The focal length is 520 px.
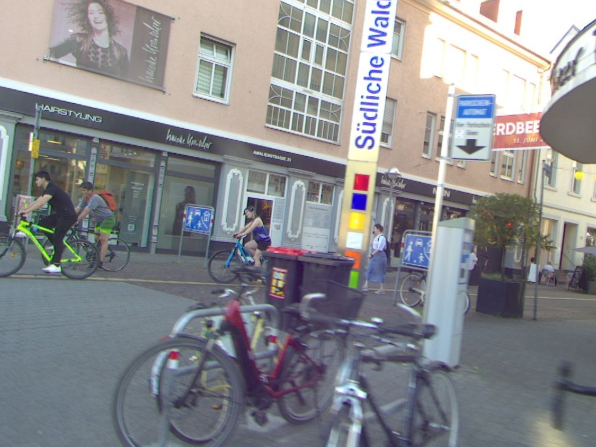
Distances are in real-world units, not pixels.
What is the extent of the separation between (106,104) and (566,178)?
23.7 metres

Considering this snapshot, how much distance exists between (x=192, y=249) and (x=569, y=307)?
12.0 m

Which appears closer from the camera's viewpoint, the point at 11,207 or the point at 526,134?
the point at 11,207

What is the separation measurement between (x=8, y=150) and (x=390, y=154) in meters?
12.8

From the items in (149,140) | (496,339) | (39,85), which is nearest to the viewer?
(496,339)

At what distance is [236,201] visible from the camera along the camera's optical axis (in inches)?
684

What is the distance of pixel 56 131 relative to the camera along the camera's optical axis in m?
14.7

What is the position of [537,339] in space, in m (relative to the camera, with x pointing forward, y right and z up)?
(8.53, 4.12, -1.92)

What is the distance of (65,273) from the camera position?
9539mm

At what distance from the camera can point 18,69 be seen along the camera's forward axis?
1420 centimetres

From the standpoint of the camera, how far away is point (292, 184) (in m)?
18.4

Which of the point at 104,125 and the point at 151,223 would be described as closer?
the point at 104,125

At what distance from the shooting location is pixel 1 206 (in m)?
14.2

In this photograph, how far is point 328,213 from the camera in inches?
769

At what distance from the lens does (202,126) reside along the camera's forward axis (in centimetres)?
1674

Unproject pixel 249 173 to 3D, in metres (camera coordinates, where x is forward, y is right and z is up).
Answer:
(17.80, -1.55, 1.58)

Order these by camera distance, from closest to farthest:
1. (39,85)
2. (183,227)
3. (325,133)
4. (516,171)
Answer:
(39,85) → (183,227) → (325,133) → (516,171)

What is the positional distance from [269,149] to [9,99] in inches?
284

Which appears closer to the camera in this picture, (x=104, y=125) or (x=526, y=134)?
(x=104, y=125)

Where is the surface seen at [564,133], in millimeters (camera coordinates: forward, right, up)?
(9136, 4906, 1598)

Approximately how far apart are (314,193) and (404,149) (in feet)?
13.3

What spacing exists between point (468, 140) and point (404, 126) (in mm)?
15678

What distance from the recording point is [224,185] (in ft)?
56.3
